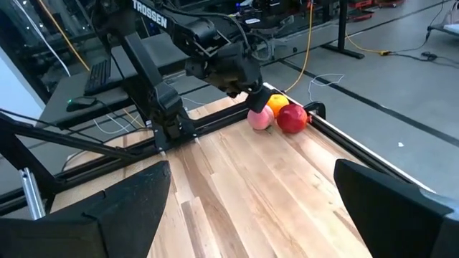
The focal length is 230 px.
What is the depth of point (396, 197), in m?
0.071
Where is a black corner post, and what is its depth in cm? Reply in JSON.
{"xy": [338, 49], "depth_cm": 324.9}
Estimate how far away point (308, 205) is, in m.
0.467
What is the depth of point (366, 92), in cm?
233.4
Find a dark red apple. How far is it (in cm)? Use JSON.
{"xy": [292, 117], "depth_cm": 62.1}
